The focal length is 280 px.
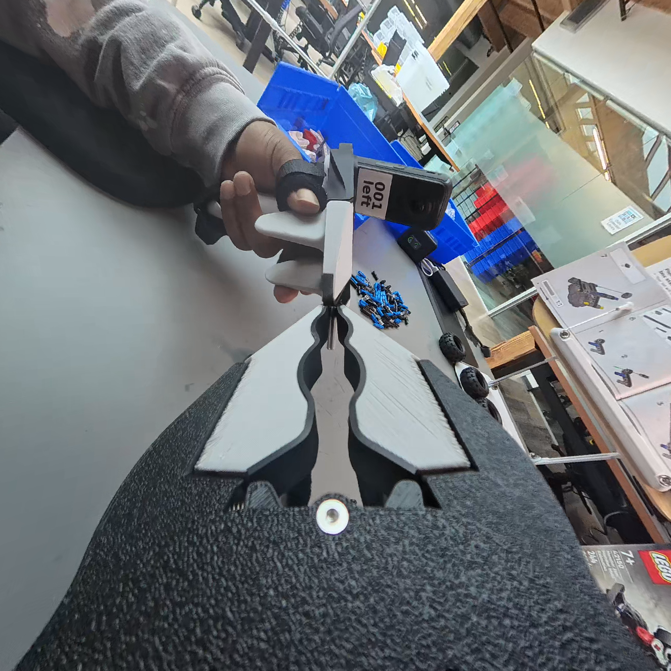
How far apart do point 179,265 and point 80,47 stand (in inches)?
6.33

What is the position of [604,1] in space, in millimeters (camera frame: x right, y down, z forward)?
(3645, -4532, 3821)

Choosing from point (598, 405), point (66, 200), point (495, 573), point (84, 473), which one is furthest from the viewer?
point (598, 405)

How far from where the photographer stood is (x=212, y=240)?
0.250 meters

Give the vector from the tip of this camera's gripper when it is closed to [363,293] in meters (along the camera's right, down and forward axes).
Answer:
(0.042, -0.047, 0.260)

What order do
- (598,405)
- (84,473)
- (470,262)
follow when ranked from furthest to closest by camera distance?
(470,262) → (598,405) → (84,473)

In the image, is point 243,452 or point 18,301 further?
point 18,301

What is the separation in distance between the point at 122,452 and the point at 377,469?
151 mm

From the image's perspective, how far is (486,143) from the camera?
193.29 inches

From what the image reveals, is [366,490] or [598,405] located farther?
[598,405]

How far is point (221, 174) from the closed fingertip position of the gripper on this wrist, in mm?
168

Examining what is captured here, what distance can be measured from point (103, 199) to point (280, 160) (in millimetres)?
141

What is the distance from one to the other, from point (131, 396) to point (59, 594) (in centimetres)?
8.7

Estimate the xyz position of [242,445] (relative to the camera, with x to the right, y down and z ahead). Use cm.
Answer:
(-2.3, 2.7, 6.8)

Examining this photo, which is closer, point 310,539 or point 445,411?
point 310,539

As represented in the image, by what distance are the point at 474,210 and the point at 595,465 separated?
184.62 inches

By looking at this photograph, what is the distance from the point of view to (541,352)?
1613 mm

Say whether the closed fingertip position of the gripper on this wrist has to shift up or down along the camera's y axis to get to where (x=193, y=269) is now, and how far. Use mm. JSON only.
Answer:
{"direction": "up", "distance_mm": 41}

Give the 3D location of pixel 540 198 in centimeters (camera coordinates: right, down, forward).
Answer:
(290.6, -193.7, 398.5)

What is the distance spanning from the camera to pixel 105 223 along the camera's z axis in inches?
8.19

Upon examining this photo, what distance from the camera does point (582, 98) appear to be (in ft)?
12.844

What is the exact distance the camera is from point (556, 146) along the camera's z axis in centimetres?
399.3

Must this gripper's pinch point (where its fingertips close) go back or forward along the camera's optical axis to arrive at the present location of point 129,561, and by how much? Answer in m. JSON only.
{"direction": "back", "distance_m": 0.104}

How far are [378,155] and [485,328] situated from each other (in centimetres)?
343.1

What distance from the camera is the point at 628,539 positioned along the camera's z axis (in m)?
1.234

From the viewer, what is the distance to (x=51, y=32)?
19.6 centimetres

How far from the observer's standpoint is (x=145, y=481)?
0.061m
